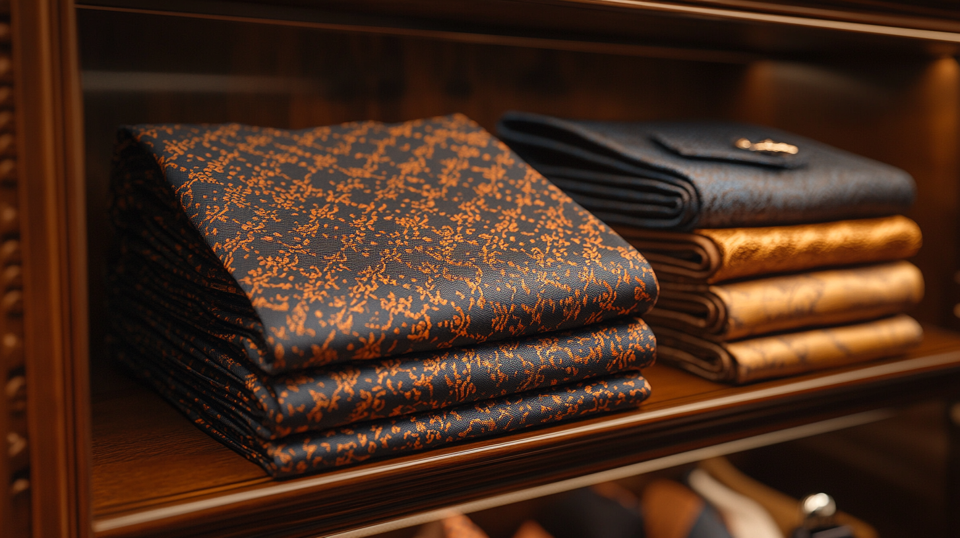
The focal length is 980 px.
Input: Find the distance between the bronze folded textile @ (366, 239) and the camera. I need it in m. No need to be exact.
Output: roughly 0.57 m
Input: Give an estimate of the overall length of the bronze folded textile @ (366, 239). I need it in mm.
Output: roughly 320 mm
